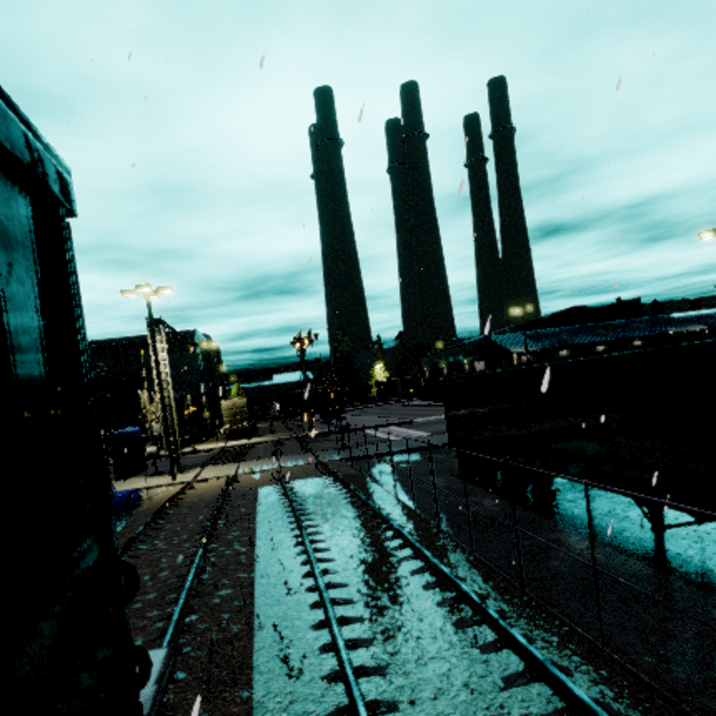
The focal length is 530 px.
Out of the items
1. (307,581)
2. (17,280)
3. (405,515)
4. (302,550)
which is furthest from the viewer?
(405,515)

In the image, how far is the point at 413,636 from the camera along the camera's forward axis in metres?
6.90

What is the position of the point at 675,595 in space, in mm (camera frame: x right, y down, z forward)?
(5041, 3798, 8321)

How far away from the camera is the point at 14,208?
2.48 meters

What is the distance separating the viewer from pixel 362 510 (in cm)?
1467

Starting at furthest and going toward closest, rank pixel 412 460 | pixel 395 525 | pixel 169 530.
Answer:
pixel 412 460 → pixel 169 530 → pixel 395 525

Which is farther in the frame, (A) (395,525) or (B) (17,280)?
(A) (395,525)

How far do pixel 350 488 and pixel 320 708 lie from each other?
12.3m

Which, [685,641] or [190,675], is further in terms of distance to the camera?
[685,641]

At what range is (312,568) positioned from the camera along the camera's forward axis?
9983 millimetres

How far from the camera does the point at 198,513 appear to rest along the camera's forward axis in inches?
674

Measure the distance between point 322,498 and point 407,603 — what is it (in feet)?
31.1

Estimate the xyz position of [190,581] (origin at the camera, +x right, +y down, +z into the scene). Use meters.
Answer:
(-3.18, 4.25, 9.55)

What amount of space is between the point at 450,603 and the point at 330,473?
46.9 feet

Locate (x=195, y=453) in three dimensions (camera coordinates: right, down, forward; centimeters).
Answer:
(-1430, 849, 4554)

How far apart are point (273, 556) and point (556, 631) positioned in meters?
6.59

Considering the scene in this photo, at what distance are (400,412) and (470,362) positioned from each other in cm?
1149

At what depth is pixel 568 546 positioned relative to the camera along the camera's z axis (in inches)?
440

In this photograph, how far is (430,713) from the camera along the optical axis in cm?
518

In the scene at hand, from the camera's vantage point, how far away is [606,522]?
12638 millimetres

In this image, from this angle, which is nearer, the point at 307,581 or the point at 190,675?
the point at 190,675

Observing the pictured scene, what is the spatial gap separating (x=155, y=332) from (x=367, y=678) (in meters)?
27.0

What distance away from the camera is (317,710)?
17.8 ft
